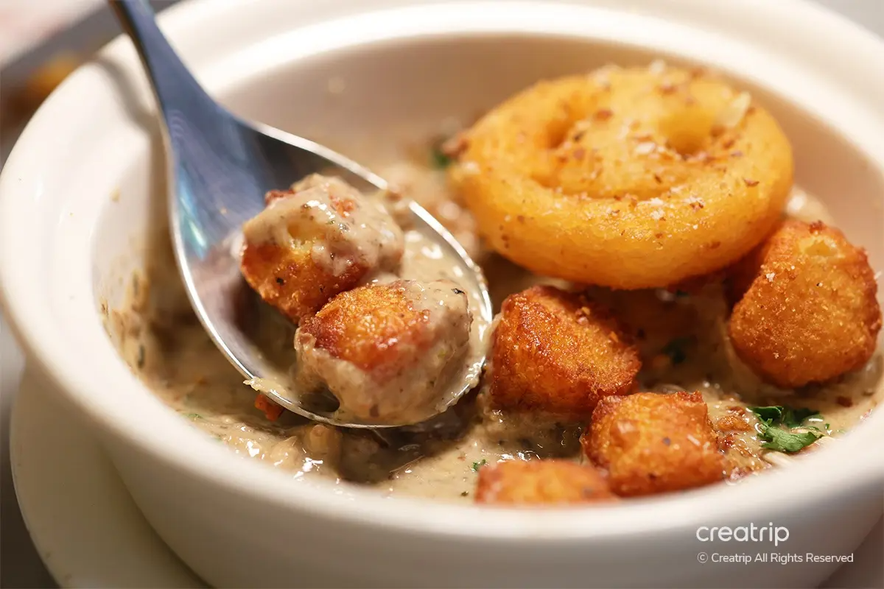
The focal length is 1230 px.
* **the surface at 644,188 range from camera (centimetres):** 20.1
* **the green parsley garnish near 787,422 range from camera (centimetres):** 19.1
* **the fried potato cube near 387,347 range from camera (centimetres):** 17.6
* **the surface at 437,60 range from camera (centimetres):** 24.4
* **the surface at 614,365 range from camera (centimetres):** 19.2
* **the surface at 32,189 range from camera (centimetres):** 18.6
